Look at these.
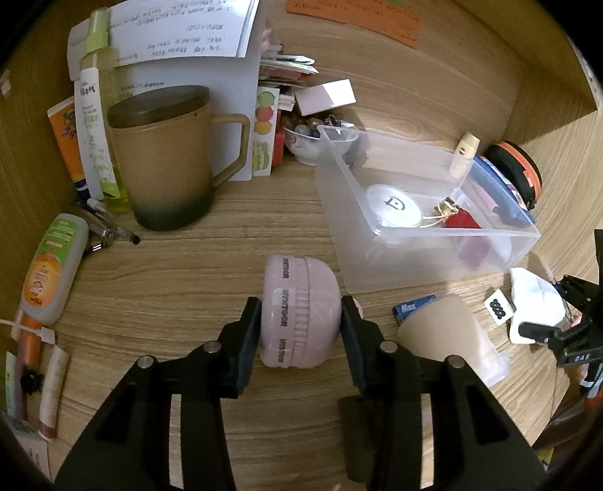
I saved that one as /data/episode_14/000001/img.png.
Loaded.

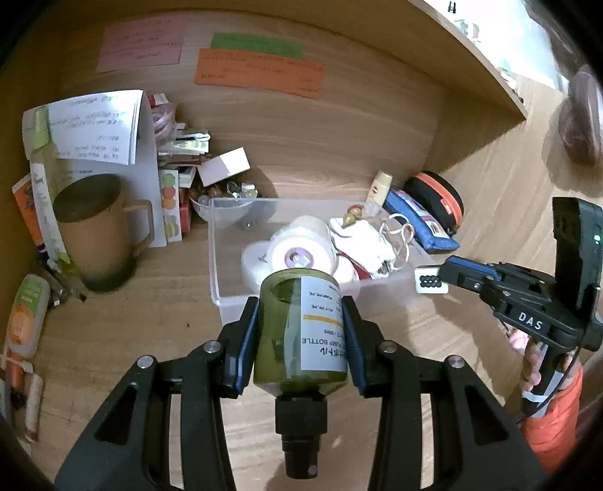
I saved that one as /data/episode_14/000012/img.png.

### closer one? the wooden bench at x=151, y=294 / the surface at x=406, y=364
The surface at x=406, y=364 is closest.

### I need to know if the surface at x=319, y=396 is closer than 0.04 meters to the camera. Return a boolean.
False

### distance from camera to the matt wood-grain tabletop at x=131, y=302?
I'd say 0.206 meters.

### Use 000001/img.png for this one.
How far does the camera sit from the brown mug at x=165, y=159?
0.138 meters from the camera.

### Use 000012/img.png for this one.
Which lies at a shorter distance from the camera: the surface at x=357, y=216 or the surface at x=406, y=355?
The surface at x=406, y=355, by the look of it.

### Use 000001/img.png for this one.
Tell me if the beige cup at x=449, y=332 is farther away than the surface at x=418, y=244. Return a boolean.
False

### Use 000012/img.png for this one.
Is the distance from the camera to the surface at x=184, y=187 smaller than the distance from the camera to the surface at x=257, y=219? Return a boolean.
True

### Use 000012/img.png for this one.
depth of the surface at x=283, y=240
It's about 0.221 meters away.

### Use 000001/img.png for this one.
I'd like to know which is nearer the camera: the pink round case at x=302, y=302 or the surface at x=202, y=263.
The pink round case at x=302, y=302, it seems.

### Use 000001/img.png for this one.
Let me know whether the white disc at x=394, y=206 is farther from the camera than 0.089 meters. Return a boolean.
True

